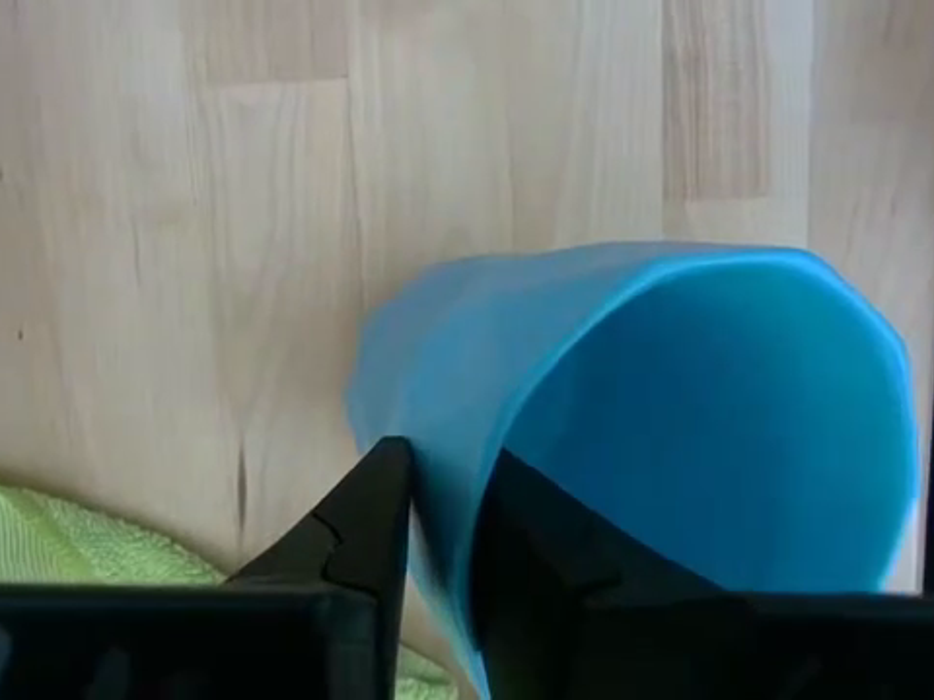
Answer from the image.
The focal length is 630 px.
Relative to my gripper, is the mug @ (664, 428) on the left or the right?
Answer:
Right.
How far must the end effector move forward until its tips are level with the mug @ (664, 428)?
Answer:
24 millimetres.
